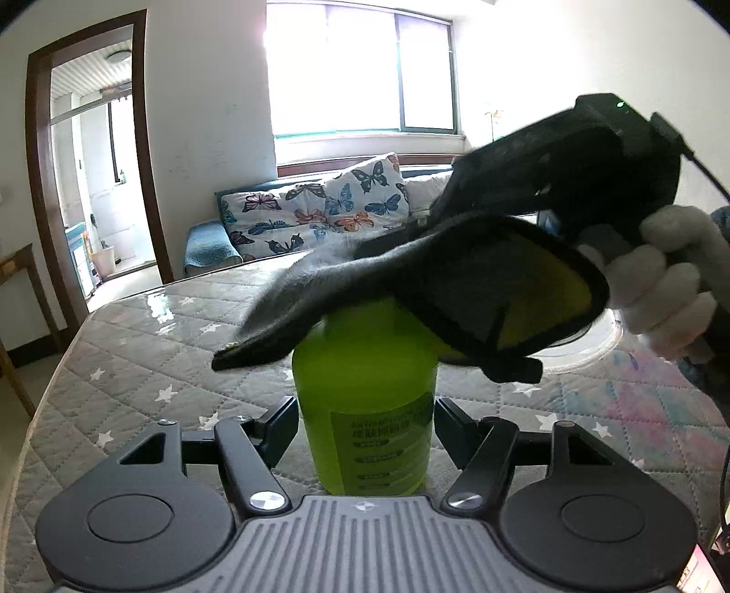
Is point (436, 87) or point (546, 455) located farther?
point (436, 87)

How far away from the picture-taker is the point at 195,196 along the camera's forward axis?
136.4 centimetres

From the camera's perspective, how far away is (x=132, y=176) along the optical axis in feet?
5.999

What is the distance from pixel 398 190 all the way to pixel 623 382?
1771 mm

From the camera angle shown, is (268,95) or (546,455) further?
(268,95)

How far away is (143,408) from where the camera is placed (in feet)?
0.699

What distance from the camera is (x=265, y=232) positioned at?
1.456 m

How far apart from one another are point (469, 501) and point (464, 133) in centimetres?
311.7

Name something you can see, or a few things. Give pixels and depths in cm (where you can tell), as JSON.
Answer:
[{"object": "grey cloth", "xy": [411, 283]}, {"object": "green bottle", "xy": [370, 388], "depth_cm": 10.4}, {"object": "quilted table cover", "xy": [137, 356], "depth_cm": 28.4}]

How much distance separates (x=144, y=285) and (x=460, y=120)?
2.972 meters

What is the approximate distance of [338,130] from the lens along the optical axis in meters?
2.202

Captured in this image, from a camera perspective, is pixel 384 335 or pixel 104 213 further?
pixel 104 213

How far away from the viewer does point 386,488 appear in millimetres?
123

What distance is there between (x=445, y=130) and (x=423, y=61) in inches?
30.19

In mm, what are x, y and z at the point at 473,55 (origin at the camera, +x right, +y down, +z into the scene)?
(968, -2451, 2099)

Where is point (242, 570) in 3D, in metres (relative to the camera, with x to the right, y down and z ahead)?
(-0.022, 0.043, 0.039)

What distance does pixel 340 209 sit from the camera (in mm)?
1617

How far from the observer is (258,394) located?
0.771 feet
